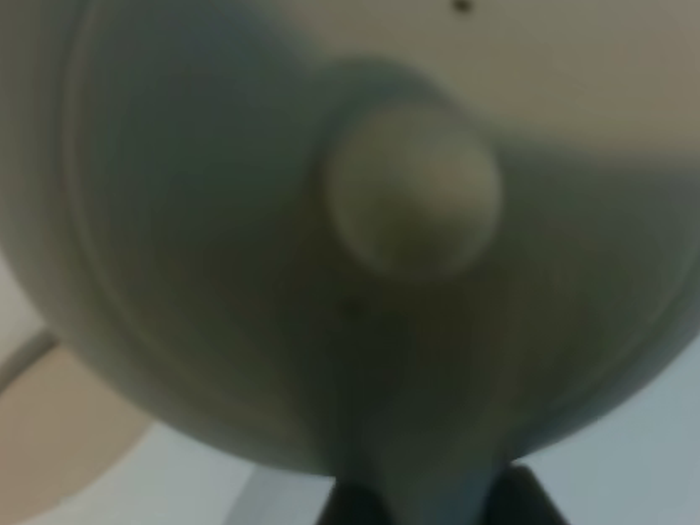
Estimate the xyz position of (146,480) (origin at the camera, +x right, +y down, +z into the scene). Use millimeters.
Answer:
(-100, 108, 512)

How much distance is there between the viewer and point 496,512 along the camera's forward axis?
0.103 meters

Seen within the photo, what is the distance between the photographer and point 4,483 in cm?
37.2

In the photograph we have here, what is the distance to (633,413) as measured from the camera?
50.8cm

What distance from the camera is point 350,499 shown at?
0.352 feet

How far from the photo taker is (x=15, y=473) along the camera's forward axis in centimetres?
37.4

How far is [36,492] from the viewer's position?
394 mm

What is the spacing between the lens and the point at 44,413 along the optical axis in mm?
362

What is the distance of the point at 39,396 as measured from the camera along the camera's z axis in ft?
1.157

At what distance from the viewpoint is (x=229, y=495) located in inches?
24.74

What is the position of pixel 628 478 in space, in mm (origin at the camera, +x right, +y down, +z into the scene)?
(143, 111, 522)
